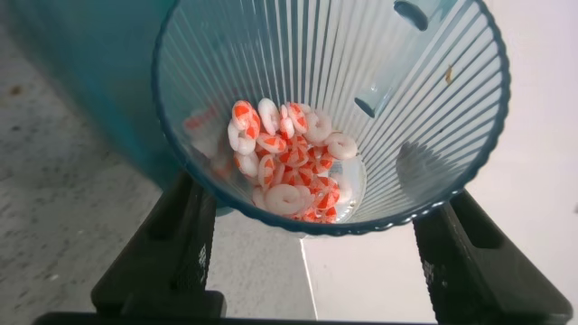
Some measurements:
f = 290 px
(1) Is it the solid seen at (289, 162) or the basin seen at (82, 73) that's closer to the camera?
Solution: The solid.
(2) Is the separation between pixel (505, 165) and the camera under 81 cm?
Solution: Yes.
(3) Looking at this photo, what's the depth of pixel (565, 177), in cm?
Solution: 37.9 cm.
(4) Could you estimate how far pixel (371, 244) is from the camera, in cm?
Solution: 52.6 cm.
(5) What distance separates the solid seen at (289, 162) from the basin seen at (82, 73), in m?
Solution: 0.129 m.
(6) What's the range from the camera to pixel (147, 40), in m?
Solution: 0.200 m.
